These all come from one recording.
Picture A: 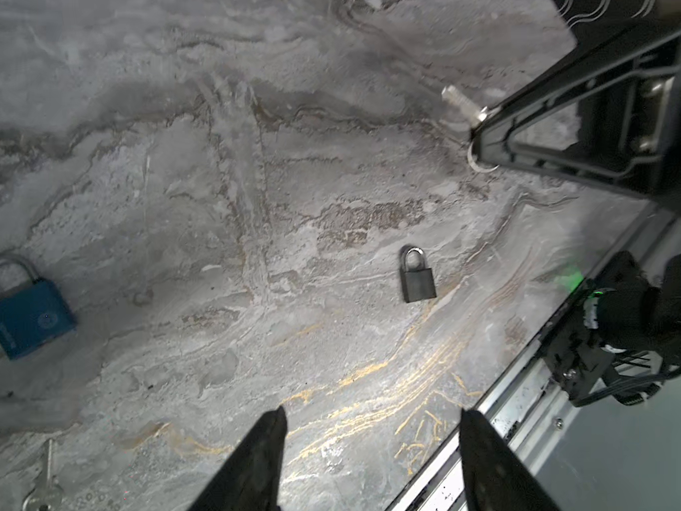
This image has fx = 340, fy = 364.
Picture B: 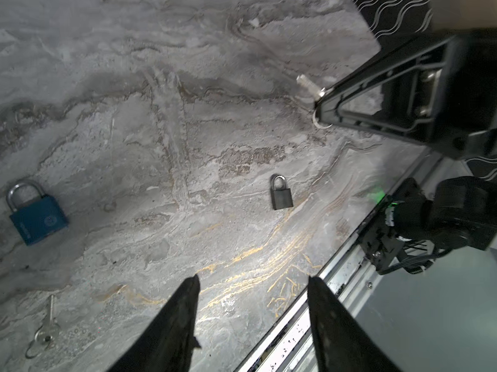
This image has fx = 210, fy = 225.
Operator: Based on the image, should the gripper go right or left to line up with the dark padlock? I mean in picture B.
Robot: Left
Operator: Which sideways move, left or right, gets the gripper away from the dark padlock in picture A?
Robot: Right
